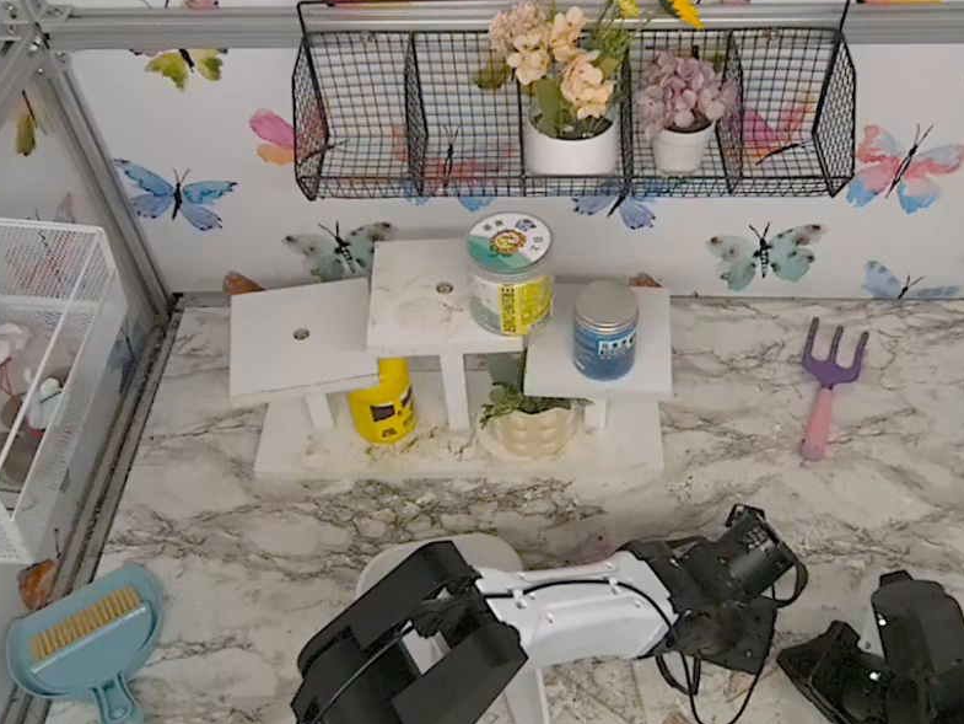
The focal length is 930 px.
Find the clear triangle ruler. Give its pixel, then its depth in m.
(617, 682), 0.908 m
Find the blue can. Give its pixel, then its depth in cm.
(606, 312), 89.8 cm
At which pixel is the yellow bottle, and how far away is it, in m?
(384, 412), 1.016 m
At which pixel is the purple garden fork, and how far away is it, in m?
(830, 371), 1.164 m
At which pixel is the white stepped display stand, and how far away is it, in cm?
(386, 369), 97.9 cm
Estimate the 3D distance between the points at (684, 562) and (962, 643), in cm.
21.7
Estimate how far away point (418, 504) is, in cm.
103.7
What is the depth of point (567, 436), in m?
1.059
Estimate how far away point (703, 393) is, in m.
1.148
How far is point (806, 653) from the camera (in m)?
0.877
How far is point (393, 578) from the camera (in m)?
0.551
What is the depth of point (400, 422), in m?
1.043
